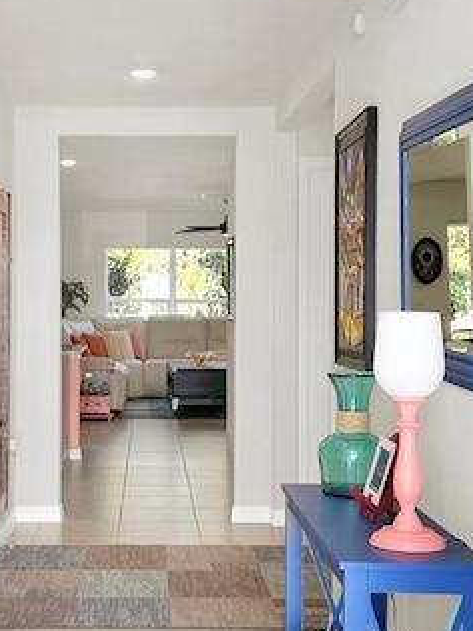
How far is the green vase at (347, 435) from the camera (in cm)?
312.7
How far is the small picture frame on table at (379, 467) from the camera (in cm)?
278.5
